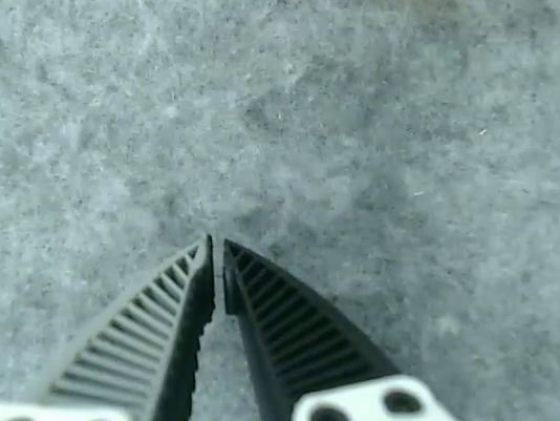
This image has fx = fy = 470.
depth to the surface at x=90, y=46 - 16.2 cm
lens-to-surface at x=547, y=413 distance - 14.4 cm
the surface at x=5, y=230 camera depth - 15.1 cm
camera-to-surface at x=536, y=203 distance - 15.4 cm
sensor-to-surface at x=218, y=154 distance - 15.5 cm
